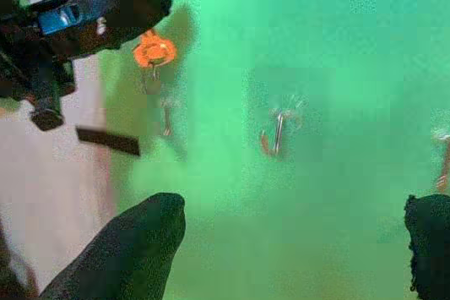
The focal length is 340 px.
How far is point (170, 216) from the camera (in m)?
0.091
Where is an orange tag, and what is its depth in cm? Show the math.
Position in the image: (154, 52)
Edges: (135, 58), (170, 41)
Span in pixels = √((170 - 135)² + (58 - 41)²) = 39 px
Real span ≈ 2.6 cm
Depth = focal length × real span / span in pixels = 340 × 2.6 / 39 = 22.7 cm
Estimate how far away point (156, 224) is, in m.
0.083
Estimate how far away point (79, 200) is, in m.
0.434
